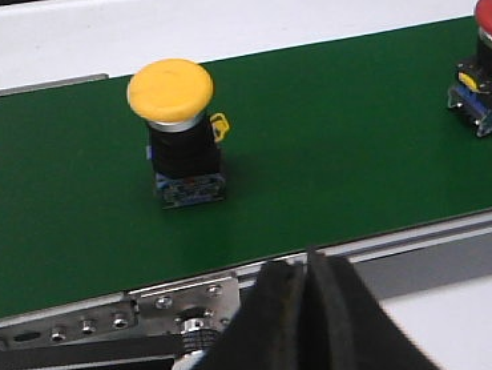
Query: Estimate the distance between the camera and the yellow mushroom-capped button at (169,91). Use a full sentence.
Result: The camera is separated from the yellow mushroom-capped button at (169,91) by 286mm.
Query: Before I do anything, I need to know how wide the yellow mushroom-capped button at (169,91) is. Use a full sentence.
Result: The yellow mushroom-capped button at (169,91) has a width of 37mm.
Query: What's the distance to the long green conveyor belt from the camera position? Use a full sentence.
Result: The distance from the camera to the long green conveyor belt comes out to 370mm.
